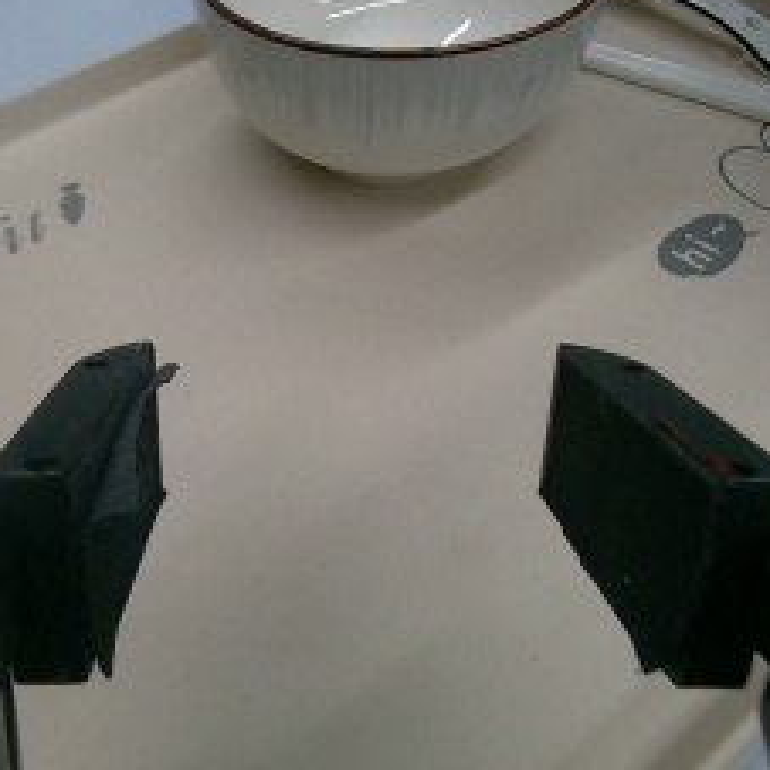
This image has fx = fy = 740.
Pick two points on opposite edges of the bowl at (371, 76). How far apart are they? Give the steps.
Physical size ≈ 12.7 cm
Opposite edges: (218, 69), (578, 69)
Apparent size = 578 - 218 = 360 px
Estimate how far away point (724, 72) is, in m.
0.317
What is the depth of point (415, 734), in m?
0.190
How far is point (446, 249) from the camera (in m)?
0.277
